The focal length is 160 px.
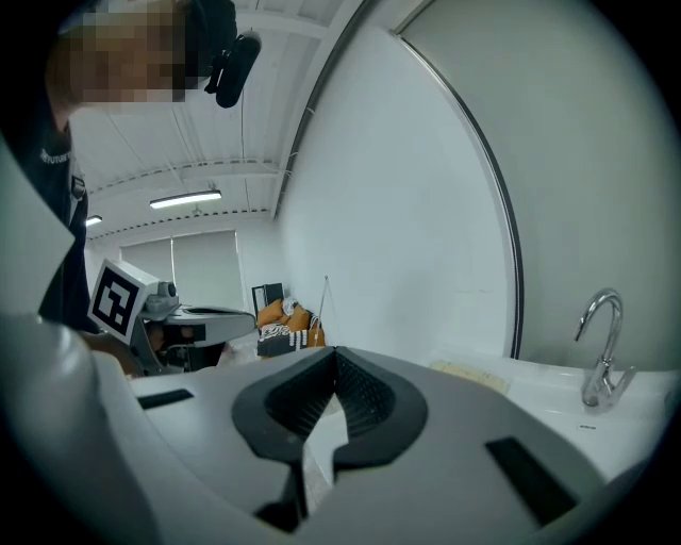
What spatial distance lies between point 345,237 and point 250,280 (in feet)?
10.683

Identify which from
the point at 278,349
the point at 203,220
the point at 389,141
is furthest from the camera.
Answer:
the point at 203,220

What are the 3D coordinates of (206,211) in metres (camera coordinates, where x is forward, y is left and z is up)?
(2.837, 2.993, 1.303)

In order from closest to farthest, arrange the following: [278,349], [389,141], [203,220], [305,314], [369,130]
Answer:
[389,141] < [369,130] < [278,349] < [305,314] < [203,220]

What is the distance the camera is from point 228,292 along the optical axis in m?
3.304

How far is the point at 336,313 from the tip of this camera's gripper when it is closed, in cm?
123.6

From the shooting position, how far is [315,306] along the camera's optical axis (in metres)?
1.795

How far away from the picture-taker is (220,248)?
3272 millimetres

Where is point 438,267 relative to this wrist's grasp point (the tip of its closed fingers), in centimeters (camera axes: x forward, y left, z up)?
(38.3, -33.7, 5.9)

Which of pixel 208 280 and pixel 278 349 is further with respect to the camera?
pixel 208 280

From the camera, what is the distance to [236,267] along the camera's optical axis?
3421 mm

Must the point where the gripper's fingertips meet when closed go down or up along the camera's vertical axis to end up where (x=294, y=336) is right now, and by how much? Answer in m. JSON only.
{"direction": "down", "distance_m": 0.628}

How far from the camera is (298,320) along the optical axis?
174.6cm

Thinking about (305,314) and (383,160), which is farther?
(305,314)

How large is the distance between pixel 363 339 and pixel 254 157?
2.558 meters

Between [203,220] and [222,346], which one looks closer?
[222,346]

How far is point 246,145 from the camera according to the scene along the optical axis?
1.540 meters

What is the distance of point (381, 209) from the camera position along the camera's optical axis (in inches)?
27.42

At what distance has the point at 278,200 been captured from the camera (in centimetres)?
303.8

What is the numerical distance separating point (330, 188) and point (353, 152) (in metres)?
0.353

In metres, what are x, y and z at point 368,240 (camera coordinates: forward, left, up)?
(0.813, -0.144, 0.153)

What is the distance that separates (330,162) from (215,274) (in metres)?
3.699

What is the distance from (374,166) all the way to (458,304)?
0.691 m

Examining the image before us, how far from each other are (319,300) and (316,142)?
1536 millimetres

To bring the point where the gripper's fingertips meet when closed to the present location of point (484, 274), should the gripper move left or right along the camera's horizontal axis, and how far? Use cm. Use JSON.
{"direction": "right", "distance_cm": 40.7}

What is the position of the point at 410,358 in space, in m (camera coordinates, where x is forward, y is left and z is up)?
(0.644, -0.316, -0.406)

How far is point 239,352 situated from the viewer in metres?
2.235
